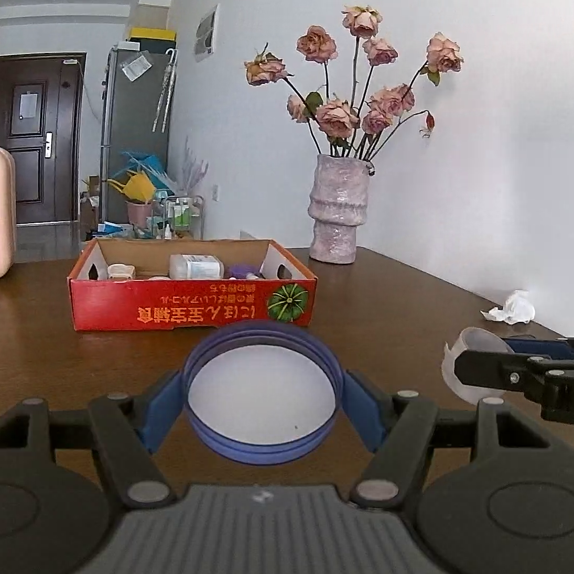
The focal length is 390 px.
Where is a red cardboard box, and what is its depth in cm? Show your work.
Location: (183, 307)
Endpoints: (67, 285), (317, 281)
Size in pixels = sqrt((317 - 67)^2 + (285 - 281)^2) = 250 px
Physical size ≈ 32.9 cm
Distance from the camera = focal length * physical size / size in pixels = 390 * 32.9 / 250 = 51.3 cm
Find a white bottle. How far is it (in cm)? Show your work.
Location: (196, 266)
Endpoints: (169, 267), (223, 267)
Size in pixels = 223 - 169 = 54 px
Physical size ≈ 9.2 cm
Distance from the camera = focal length * physical size / size in pixels = 390 * 9.2 / 54 = 66.4 cm
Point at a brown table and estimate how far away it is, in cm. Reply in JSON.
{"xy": [5, 352], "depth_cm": 39.2}
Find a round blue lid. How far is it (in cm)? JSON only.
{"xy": [262, 433], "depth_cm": 13.5}
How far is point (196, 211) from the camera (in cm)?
232.5
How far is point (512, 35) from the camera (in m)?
0.578
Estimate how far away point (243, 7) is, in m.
1.707
